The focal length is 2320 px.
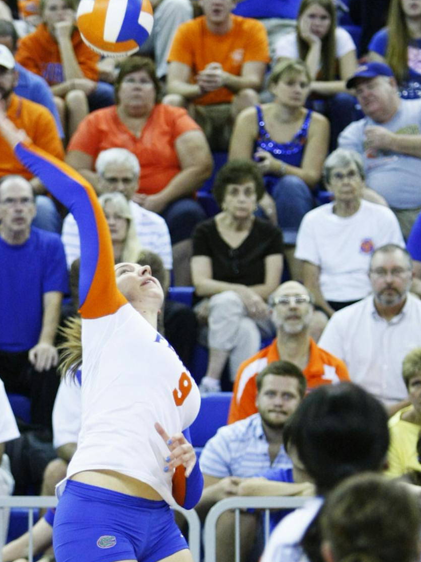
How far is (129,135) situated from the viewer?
1684cm

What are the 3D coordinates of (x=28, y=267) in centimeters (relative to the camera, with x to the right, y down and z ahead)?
(-115, -8, 1463)

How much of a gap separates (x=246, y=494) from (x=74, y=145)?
6.36 metres

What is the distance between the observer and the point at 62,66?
19.5 meters

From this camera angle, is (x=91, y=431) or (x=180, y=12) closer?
(x=91, y=431)

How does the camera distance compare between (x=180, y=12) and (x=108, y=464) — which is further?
(x=180, y=12)

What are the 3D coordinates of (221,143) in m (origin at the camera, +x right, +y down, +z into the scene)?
(0.08, -1.11, 18.63)

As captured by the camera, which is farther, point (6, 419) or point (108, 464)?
point (6, 419)

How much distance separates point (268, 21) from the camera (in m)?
20.6

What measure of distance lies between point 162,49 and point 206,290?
5664 mm

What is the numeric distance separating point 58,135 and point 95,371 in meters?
9.29

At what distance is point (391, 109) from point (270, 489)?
6.87m

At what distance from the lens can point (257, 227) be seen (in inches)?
604

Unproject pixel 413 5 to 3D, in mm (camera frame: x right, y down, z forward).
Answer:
(1632, -2210, 18662)

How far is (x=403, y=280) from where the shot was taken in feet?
45.0

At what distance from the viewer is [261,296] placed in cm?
1498

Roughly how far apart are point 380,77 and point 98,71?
3.21 meters

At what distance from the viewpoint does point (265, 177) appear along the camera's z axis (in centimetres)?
1716

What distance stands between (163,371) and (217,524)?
3140 millimetres

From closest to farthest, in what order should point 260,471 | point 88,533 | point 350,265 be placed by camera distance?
point 88,533, point 260,471, point 350,265

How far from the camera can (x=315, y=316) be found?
14.7m

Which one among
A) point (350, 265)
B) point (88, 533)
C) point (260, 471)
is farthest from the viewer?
point (350, 265)

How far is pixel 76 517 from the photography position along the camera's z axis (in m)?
7.29
